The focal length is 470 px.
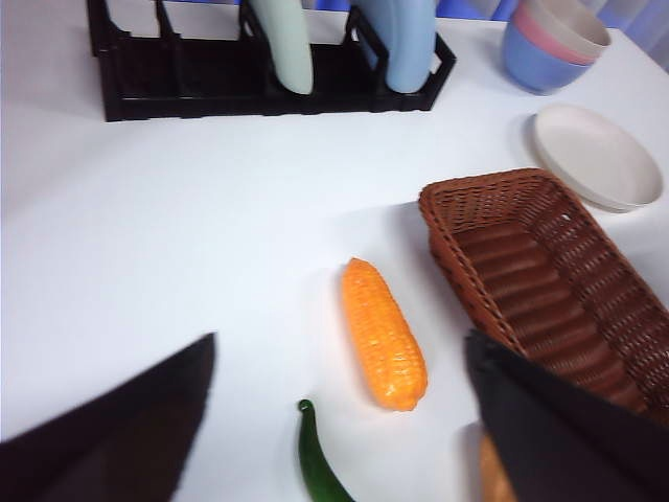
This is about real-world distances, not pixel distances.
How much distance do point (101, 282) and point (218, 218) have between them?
0.379ft

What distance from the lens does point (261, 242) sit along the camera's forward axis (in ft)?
1.457

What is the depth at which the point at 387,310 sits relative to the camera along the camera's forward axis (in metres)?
0.380

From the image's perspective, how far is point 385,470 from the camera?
35.7 centimetres

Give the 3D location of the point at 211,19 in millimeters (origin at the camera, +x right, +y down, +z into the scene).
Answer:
(-173, -308, 631)

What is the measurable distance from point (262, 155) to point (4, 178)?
232 mm

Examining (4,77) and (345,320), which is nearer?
(345,320)

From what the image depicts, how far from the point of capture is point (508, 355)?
112 millimetres

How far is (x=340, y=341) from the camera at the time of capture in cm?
40.7

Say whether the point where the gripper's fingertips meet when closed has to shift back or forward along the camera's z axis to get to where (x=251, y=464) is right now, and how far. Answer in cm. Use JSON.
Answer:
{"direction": "forward", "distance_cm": 20.1}

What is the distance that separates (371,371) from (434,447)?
0.276 ft

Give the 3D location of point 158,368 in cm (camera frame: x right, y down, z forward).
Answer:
(-4.1, 2.6, 10.6)

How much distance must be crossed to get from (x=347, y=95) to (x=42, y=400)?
1.451 feet

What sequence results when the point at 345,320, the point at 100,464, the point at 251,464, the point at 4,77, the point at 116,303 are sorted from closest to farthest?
the point at 100,464 → the point at 251,464 → the point at 116,303 → the point at 345,320 → the point at 4,77

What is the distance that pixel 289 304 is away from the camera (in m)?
0.414

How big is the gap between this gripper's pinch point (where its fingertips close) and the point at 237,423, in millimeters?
247

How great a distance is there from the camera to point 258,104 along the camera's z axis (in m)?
0.535

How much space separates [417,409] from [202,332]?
0.185m

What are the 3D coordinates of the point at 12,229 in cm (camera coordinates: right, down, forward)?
(-26.6, -1.8, 38.3)

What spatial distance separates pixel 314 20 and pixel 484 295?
0.508 m

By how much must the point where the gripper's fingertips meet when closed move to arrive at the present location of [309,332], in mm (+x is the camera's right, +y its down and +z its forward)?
(-28, 42, 271)

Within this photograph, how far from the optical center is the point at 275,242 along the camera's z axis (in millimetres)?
448

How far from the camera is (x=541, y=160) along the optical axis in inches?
25.95

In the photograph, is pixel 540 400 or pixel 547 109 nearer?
pixel 540 400

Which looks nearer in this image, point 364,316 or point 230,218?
point 364,316

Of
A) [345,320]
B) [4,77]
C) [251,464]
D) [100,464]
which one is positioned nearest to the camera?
[100,464]

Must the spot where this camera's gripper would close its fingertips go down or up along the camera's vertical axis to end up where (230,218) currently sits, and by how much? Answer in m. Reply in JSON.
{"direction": "up", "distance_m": 0.059}
